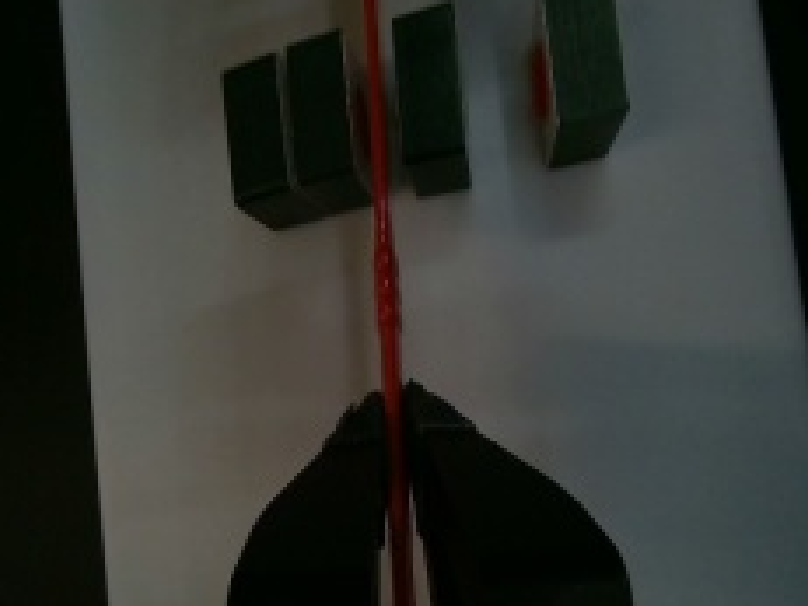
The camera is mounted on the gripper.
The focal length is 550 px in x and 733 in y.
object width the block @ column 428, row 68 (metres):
0.020
